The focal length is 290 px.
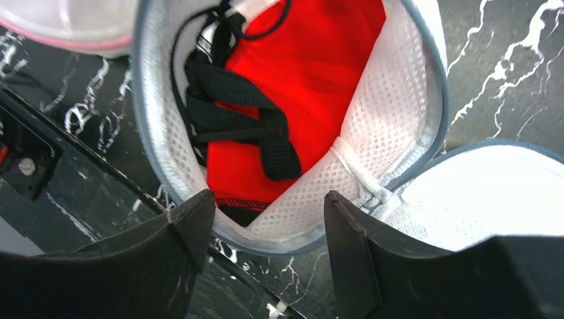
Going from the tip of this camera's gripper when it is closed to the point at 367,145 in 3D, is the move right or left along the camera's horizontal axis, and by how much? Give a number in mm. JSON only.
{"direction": "right", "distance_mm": 54}

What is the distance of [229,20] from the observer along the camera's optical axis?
0.17 metres

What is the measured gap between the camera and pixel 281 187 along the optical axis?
174mm

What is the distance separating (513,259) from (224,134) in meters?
0.15

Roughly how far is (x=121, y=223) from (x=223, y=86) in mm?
217

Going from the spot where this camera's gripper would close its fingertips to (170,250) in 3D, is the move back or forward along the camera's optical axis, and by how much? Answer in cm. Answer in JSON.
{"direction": "back", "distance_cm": 6.0}

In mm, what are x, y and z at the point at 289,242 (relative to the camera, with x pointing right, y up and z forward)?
(4, -46, 163)

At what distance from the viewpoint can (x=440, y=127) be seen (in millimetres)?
148

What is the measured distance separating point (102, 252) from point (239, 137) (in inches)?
4.13

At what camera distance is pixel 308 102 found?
17.8 cm

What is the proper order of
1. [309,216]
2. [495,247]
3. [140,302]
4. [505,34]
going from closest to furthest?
1. [495,247]
2. [140,302]
3. [309,216]
4. [505,34]

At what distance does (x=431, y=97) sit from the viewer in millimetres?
146

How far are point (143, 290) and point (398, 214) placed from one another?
0.15 meters

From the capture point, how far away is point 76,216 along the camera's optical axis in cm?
30.8

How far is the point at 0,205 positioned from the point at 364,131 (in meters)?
0.42

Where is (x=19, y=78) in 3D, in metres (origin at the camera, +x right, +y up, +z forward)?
(-0.304, 0.097, 0.330)

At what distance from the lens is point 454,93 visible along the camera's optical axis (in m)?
0.21

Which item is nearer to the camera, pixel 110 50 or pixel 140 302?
pixel 140 302

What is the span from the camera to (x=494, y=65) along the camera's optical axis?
0.683 feet

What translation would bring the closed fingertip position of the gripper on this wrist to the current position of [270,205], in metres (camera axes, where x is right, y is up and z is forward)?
(0.001, -0.007, 0.016)

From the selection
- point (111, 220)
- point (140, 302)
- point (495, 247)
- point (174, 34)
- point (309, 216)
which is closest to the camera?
point (495, 247)

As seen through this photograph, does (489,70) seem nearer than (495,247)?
No

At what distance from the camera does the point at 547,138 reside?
0.20 m

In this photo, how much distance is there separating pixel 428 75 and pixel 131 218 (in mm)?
288

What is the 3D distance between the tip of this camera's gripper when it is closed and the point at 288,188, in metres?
0.02

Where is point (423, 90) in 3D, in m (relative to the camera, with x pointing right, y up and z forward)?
(0.072, 0.037, 0.147)

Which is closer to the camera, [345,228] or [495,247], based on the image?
[495,247]
